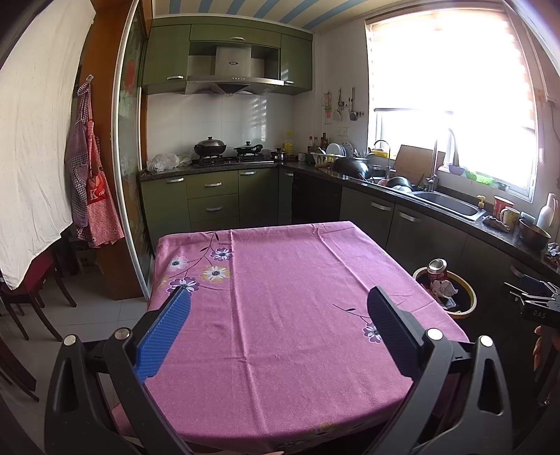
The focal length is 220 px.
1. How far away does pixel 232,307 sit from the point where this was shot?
The camera is 382 millimeters from pixel 232,307.
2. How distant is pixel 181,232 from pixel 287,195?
1029 millimeters or so.
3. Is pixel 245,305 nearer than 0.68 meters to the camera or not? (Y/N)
Y.
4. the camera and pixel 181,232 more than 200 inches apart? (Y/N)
N.
